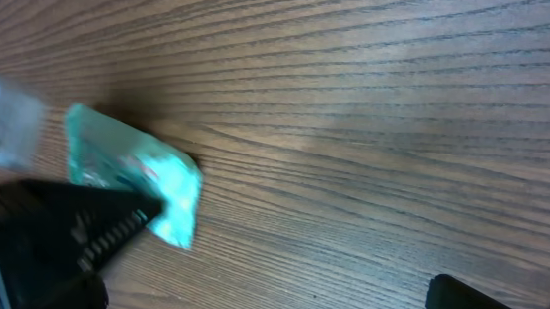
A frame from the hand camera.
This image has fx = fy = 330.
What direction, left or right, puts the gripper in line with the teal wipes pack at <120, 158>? left
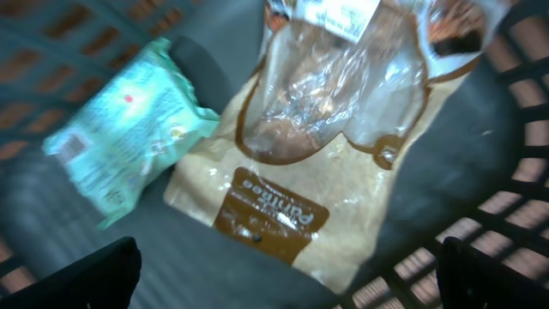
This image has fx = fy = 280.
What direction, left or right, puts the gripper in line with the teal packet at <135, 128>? left
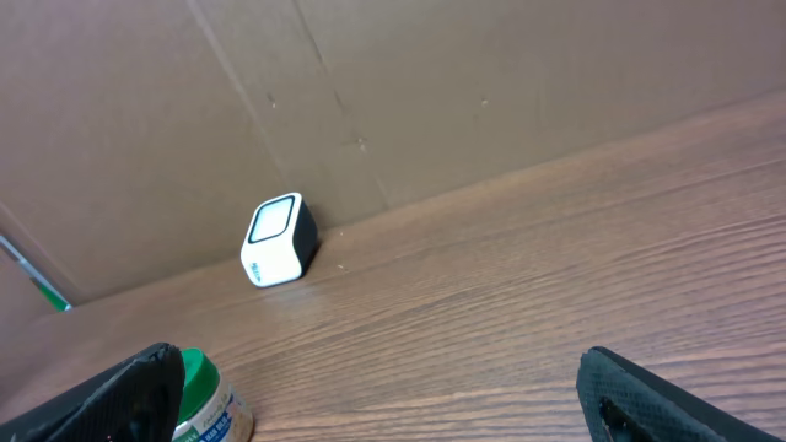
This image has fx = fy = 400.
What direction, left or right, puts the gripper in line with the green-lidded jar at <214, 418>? left
